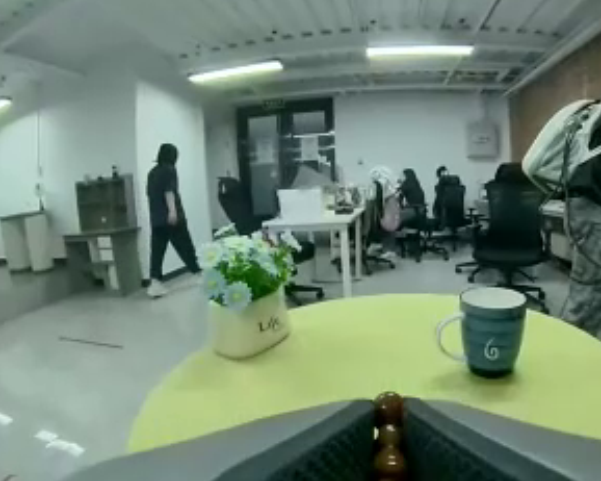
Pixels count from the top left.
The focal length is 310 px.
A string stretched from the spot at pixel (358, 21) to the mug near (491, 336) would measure 409.9cm.
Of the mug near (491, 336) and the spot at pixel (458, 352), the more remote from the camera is the spot at pixel (458, 352).
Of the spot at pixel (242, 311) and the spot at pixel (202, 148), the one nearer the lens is the spot at pixel (242, 311).
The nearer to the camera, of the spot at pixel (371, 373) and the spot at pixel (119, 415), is the spot at pixel (371, 373).
